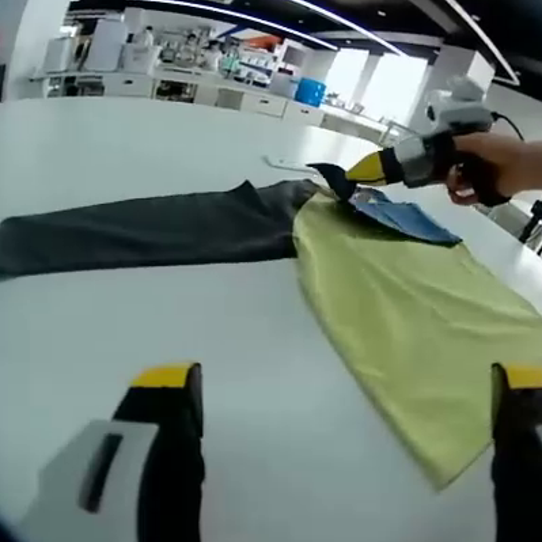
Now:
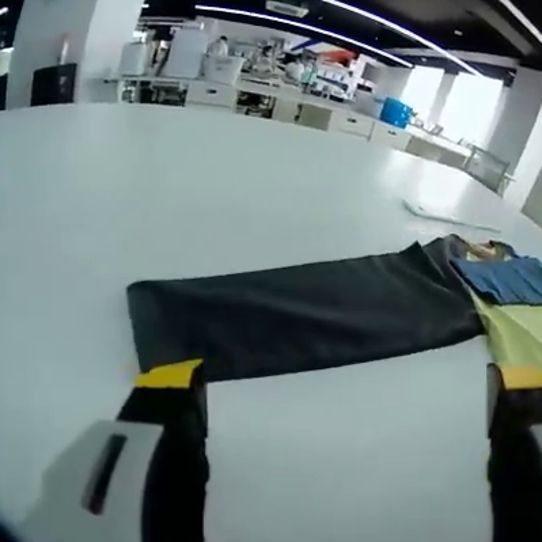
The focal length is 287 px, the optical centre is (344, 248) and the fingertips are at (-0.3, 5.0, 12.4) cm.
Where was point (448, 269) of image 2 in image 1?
[280, 204]
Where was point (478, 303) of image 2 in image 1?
[299, 229]
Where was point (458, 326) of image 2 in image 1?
[257, 245]
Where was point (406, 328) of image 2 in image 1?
[193, 243]
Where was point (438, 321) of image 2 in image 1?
[234, 239]
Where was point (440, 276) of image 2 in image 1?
[266, 208]
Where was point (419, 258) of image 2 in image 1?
[246, 195]
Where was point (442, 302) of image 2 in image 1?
[251, 226]
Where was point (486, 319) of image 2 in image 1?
[299, 242]
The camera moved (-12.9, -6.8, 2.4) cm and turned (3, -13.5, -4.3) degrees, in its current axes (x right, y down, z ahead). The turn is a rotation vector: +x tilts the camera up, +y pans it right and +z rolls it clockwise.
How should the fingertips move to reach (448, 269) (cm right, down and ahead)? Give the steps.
Same point in image 1: (280, 204)
Lens distortion: too large to triangulate
Estimated depth: about 35.1 cm
Right of the camera: about 13.4 cm
Down from the camera: about 2.8 cm
Offset = (right, down, depth) - fingertips = (13.4, 2.8, 35.1) - (-0.3, 5.0, 12.4) = (13.7, -2.2, 22.7) cm
Would the fingertips close on that exact spot? no
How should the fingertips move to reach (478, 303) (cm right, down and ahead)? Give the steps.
Same point in image 1: (299, 229)
Lens distortion: too large to triangulate
Estimated depth: about 30.0 cm
Right of the camera: about 15.4 cm
Down from the camera: about 6.4 cm
Offset = (right, down, depth) - fingertips = (15.4, 6.4, 30.0) - (-0.3, 5.0, 12.4) = (15.7, 1.4, 17.6) cm
Would the fingertips close on that exact spot? no
